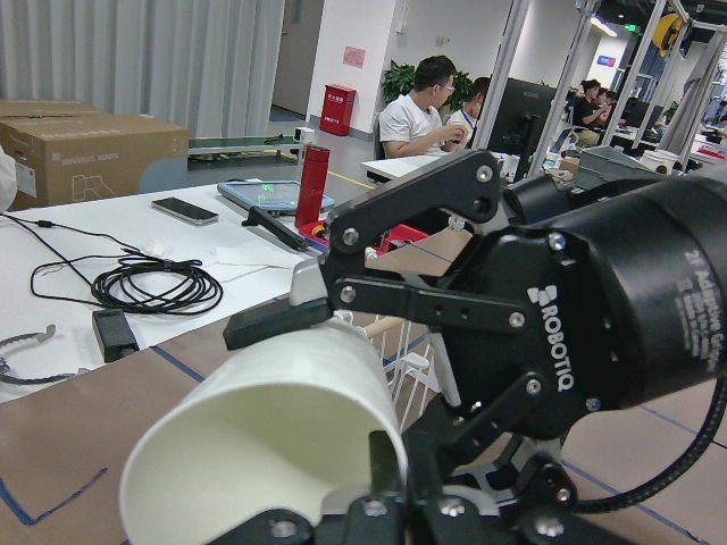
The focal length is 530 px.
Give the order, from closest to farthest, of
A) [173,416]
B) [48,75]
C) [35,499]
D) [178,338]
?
[173,416] → [35,499] → [178,338] → [48,75]

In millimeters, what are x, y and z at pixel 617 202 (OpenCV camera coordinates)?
(88, -25, 186)

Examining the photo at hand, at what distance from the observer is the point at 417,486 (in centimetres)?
13.0

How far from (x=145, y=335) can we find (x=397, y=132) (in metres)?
2.237

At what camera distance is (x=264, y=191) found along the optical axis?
60.19 inches

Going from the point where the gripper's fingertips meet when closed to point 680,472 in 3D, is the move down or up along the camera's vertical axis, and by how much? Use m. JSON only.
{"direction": "down", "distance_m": 0.031}

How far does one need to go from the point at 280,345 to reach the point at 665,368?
0.400ft

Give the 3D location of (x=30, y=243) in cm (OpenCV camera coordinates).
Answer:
(-67.1, -5.6, 103.9)

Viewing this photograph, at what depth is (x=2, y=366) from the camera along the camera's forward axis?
0.696 m

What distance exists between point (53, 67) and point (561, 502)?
3.728m

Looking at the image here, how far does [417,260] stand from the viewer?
1.185 meters

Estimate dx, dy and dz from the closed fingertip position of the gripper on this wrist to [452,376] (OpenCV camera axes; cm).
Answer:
(1.8, -2.2, 2.4)

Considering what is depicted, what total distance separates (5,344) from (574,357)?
0.825 m

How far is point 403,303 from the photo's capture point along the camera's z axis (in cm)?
17.2

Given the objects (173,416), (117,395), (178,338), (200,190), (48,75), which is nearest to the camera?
(173,416)

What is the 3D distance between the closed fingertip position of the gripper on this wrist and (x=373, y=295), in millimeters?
53

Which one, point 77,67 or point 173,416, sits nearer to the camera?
point 173,416

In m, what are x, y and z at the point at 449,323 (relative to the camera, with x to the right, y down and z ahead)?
(0.027, 0.017, 0.174)

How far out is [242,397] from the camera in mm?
200

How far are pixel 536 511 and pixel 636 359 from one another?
0.075 m

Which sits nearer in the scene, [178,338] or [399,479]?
[399,479]

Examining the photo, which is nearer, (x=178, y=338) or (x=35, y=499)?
(x=35, y=499)

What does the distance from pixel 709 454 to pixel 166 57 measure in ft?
12.735

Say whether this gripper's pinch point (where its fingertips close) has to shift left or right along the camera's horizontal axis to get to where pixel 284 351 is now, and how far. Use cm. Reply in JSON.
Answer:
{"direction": "left", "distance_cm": 3.8}

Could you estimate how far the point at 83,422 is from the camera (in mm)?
569

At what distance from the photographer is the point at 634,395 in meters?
0.172

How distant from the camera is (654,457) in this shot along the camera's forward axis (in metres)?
0.732
